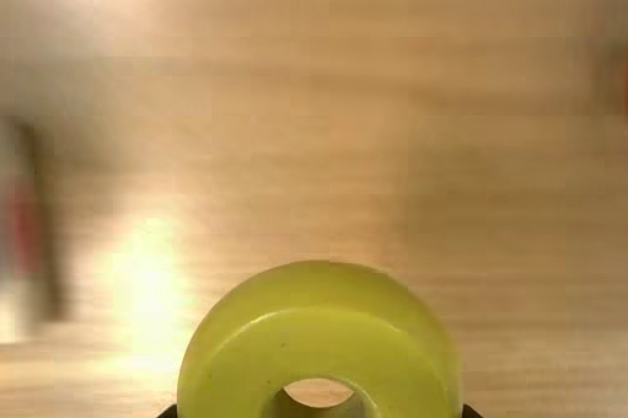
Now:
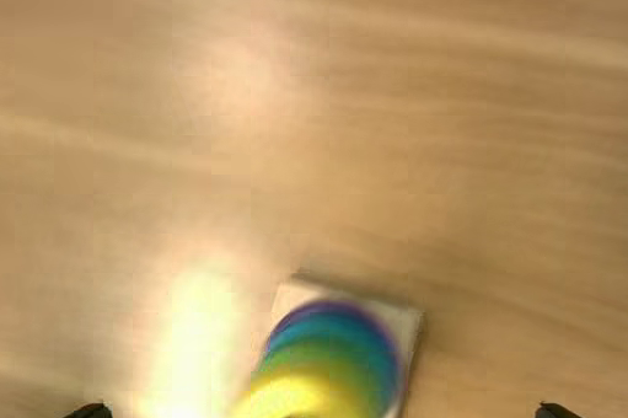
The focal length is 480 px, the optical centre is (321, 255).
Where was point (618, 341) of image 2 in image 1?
[324, 68]
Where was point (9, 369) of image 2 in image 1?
out of view
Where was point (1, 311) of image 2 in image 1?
out of view
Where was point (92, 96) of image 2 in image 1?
out of view
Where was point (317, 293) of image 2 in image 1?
out of view
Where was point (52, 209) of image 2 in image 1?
out of view
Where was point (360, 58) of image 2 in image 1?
out of view
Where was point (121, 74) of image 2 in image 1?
out of view
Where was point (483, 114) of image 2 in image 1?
out of view
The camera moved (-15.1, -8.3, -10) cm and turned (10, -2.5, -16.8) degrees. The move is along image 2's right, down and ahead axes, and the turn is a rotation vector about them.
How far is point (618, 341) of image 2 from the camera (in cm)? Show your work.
Same point in image 1: (324, 68)
Lens distortion: small
Without the rotation = (324, 68) rotated by (-10, 2.5, 16.8) degrees = (384, 169)
Shift in x = 384 − 618 = -234 px
Pixels from centre = 384 − 321 = 63 px
Depth = (focal length × move right − pixels from centre × move ahead) / shift = (480 × (-15.1) − 63 × (-10)) / (-234) = (-7248 − (-630)) / (-234) = -6618 / (-234) = 28.3 cm
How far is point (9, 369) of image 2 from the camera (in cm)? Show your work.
Same point in image 1: out of view, so can't triangulate
Depth ≈ 32.4 cm
